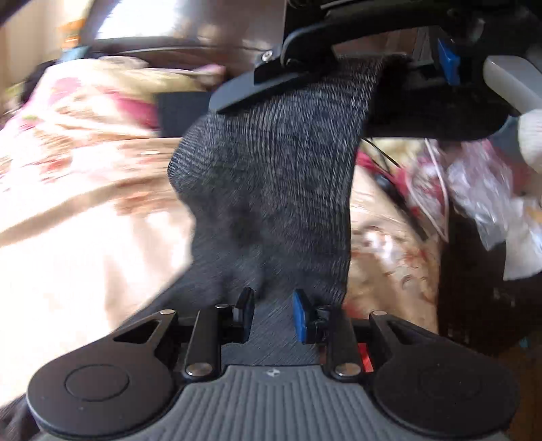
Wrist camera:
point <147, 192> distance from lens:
12.0 inches
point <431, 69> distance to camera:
2.8 inches
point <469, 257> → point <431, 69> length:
15.6 inches
